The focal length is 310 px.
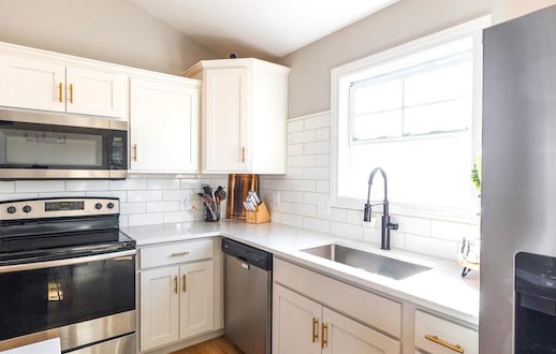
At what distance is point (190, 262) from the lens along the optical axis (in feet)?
7.45

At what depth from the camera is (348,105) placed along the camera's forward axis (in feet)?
7.70

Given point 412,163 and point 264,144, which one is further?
point 264,144

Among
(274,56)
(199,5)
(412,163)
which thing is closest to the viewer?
(412,163)

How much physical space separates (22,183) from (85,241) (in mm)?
647

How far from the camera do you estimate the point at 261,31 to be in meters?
2.54

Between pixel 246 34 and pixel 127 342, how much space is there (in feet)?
8.04

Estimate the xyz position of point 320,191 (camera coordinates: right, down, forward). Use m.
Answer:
(0.33, 0.11, 2.45)

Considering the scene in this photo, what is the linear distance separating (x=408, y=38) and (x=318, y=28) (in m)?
0.71

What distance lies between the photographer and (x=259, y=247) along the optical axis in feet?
6.59

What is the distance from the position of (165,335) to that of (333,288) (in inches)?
53.8

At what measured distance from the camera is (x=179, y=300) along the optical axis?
7.31ft

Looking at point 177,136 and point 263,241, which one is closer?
point 263,241

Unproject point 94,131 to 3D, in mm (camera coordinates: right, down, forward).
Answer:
(-1218, -302, 2058)

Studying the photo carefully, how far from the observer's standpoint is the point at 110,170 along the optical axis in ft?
6.87

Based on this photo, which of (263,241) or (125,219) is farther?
(125,219)

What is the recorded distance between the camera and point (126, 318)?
6.47 feet

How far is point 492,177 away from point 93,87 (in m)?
2.29

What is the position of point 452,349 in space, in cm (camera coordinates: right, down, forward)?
(60, 59, 108)

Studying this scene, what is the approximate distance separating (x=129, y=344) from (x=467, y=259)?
80.4 inches

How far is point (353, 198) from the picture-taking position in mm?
2194

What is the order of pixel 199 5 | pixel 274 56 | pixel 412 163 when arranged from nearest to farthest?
pixel 412 163 < pixel 199 5 < pixel 274 56

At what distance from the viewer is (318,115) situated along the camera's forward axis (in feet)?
8.13
